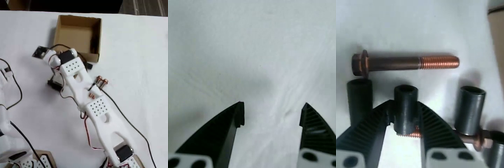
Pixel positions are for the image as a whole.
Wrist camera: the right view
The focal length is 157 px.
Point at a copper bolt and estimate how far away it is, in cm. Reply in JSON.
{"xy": [405, 63], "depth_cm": 13.0}
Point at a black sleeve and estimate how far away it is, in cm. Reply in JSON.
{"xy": [405, 113], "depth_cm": 12.5}
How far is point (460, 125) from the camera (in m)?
0.149
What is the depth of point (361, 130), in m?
0.099
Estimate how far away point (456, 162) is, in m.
0.072
